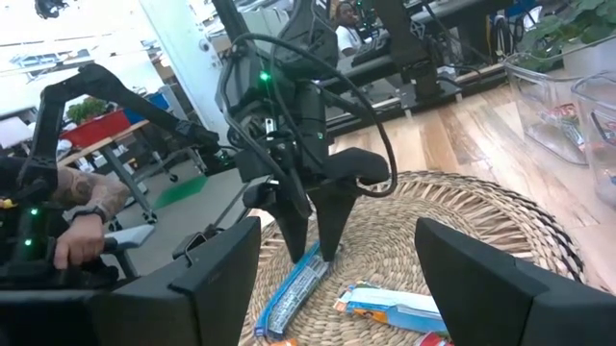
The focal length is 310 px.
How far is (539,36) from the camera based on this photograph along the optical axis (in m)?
0.523

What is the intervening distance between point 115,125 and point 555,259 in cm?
265.0

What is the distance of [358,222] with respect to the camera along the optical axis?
0.406 meters

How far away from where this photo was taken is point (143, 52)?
3.664 meters

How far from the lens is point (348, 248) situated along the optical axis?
1.207 ft

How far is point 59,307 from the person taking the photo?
0.034m

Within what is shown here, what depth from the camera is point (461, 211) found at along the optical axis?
0.349 m

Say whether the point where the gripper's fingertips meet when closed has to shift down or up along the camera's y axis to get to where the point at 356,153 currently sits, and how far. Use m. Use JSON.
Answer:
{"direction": "up", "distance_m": 0.039}

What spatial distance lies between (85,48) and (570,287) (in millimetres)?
4243

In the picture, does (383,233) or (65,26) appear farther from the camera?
(65,26)

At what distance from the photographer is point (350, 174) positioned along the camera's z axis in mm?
313

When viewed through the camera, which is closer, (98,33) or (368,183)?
(368,183)

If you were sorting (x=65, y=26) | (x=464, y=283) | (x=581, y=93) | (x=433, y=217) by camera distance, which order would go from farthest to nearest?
(x=65, y=26), (x=433, y=217), (x=581, y=93), (x=464, y=283)

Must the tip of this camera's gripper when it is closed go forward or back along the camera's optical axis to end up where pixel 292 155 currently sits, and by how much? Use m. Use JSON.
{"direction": "forward", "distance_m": 0.209}

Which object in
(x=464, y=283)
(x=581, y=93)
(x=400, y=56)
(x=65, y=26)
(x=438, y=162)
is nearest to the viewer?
(x=464, y=283)

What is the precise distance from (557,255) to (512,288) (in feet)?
0.845

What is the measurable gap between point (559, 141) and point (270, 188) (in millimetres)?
345

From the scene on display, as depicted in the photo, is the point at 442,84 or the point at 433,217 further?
the point at 442,84

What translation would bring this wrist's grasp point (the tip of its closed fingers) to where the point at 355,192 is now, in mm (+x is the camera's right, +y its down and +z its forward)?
(40, 1, 220)

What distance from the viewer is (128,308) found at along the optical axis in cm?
4.0

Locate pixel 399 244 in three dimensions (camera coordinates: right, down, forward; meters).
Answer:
(0.101, 0.077, 0.340)

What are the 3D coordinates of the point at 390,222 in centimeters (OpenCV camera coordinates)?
(10.1, 5.9, 38.0)

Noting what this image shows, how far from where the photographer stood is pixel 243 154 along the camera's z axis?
31.9 centimetres

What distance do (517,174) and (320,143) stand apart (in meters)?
0.242

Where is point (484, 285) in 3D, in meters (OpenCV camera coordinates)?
(0.041, 0.026, 0.071)

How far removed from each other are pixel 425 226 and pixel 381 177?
0.220 metres

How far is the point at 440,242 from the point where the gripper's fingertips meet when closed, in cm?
3.4
